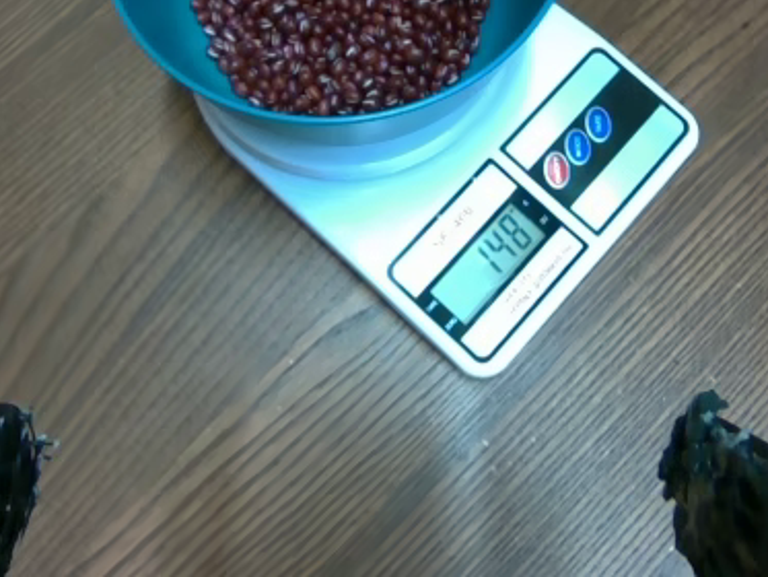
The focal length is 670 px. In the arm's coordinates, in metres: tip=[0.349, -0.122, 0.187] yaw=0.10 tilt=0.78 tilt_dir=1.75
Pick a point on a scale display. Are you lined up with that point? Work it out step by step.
Scale display: at (501, 240)
Going straight down, the gripper lands at: (391, 434)
Error right in the image: about 0.047 m
Error up in the image: about 0.078 m
Image right, in the arm's axes = (cos(yaw), sin(yaw)) = (cos(0.10), sin(0.10)) = (0.995, 0.100)
Image up, in the arm's axes = (-sin(yaw), cos(yaw)) = (-0.100, 0.995)
Move = error right * image right + error up * image up = 0.047 * (0.995, 0.100) + 0.078 * (-0.100, 0.995) = (0.039, 0.082) m
Goal = tip + move = (0.349, -0.122) + (0.039, 0.082) = (0.388, -0.040) m
Length of the move = sqrt(0.039^2 + 0.082^2) = 0.091 m
Lined up (within 0.02 m)? 0.091 >= 0.02, so no
